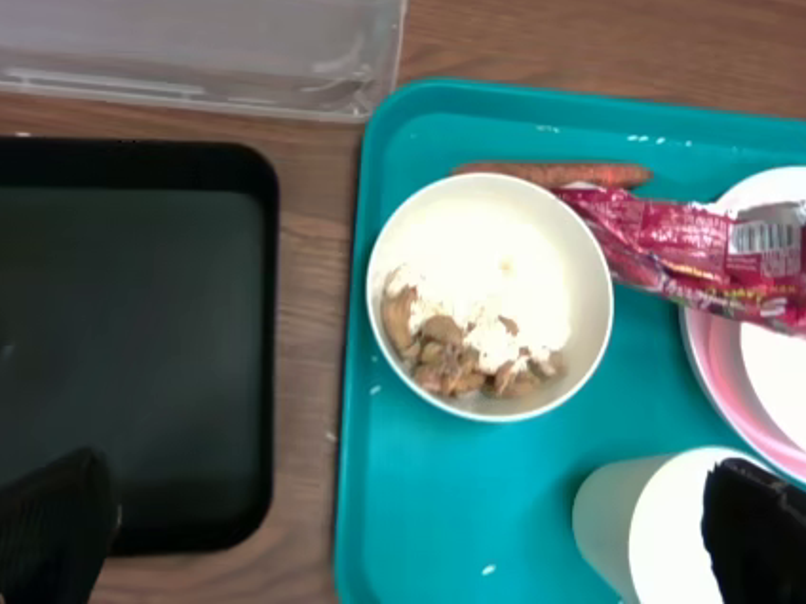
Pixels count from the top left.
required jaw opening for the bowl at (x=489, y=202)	0.119 meters
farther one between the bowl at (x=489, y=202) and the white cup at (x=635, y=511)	the bowl
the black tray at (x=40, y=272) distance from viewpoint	0.311 meters
